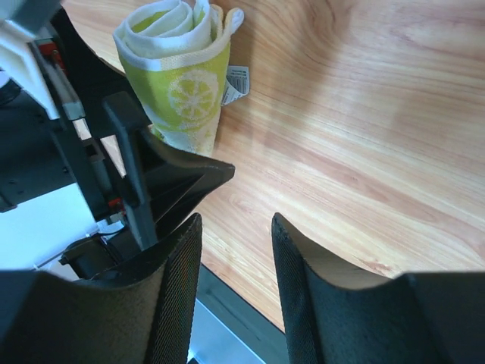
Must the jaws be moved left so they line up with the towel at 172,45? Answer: yes
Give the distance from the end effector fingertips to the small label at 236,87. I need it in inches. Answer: 4.6 inches
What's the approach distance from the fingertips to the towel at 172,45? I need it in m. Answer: 0.085 meters
